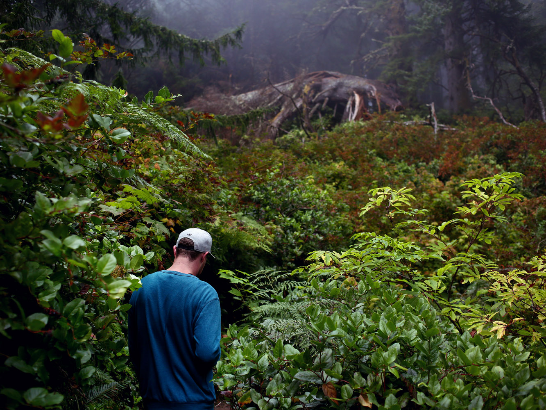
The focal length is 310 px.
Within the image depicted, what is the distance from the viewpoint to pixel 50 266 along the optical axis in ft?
3.95

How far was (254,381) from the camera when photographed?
170 cm

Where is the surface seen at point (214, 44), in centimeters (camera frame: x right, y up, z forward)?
(-163, 446, 856)

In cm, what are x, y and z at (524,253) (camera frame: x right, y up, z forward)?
(417, -80, 506)

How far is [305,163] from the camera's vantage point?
9072 mm

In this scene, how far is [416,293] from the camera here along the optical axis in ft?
8.15

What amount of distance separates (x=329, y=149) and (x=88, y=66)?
7.01 metres

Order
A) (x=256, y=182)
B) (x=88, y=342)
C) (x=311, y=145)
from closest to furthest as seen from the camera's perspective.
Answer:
(x=88, y=342) → (x=256, y=182) → (x=311, y=145)

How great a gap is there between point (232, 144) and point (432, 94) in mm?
20647

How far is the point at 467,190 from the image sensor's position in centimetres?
247

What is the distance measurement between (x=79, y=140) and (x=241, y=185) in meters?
3.87

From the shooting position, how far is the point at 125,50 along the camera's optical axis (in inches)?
278

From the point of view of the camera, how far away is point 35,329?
0.94 meters

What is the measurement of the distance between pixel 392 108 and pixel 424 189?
1018 cm

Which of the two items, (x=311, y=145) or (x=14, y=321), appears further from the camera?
(x=311, y=145)

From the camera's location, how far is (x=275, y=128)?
47.2 feet

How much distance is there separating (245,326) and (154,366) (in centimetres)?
58

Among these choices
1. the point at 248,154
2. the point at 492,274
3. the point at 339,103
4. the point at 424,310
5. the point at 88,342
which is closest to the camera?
the point at 88,342

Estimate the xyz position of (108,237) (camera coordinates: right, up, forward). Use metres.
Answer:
(-0.92, -0.18, 1.73)

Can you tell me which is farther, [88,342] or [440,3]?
[440,3]

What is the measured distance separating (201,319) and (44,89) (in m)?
1.34

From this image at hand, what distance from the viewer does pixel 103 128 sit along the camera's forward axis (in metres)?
1.31
